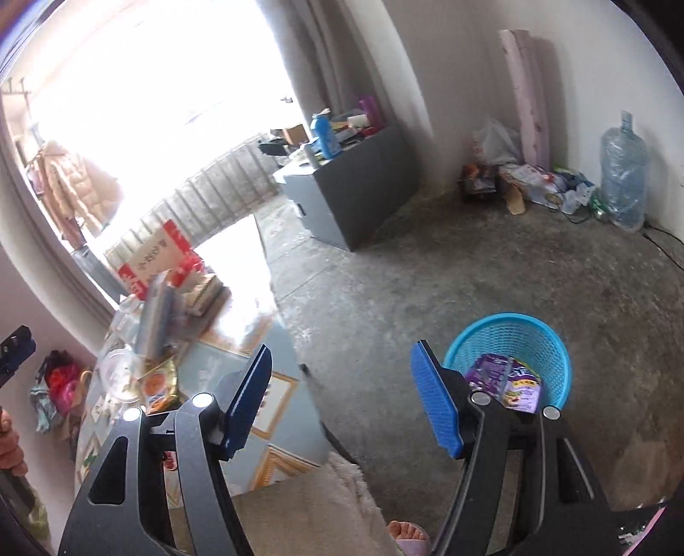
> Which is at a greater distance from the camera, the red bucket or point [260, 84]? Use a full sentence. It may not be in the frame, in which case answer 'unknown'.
unknown
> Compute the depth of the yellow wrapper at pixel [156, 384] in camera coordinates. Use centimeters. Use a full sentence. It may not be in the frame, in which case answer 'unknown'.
The camera sees the yellow wrapper at pixel [156, 384] at a depth of 29.6cm.
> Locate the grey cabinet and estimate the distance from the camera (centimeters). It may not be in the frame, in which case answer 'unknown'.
[354, 201], 109.3cm
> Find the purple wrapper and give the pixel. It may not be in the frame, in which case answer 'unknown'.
[508, 380]
